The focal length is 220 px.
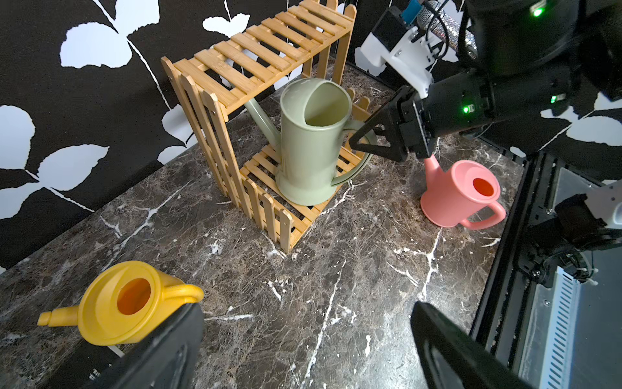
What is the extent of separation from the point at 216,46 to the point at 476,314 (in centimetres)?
63.4

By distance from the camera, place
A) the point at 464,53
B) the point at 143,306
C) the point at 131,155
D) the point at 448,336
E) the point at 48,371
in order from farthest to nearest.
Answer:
the point at 131,155 > the point at 48,371 > the point at 143,306 > the point at 464,53 > the point at 448,336

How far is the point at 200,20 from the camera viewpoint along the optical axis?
0.42 metres

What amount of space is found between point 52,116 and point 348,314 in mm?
575

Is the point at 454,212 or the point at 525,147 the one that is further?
the point at 525,147

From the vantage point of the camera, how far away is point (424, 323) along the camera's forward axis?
86mm

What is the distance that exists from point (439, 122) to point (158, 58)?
47.8cm

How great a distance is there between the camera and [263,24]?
1.135 ft

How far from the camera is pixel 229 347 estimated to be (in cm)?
36.3

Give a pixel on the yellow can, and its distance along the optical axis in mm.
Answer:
[124, 303], 290 mm

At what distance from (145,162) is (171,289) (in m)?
0.32

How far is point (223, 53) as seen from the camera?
29.7cm

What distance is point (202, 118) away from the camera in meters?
0.29

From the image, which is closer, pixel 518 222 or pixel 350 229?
pixel 350 229

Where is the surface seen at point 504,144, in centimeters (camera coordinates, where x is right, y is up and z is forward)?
(64.4, 13.3, 70.2)

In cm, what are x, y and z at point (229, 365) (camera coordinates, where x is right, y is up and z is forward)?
(-12.2, -26.8, 35.2)

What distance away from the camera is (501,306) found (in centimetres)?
43.0

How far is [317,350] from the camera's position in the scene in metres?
0.37

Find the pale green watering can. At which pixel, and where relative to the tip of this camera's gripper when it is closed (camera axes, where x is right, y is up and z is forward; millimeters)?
(310, 155), offset (8, 100, 259)
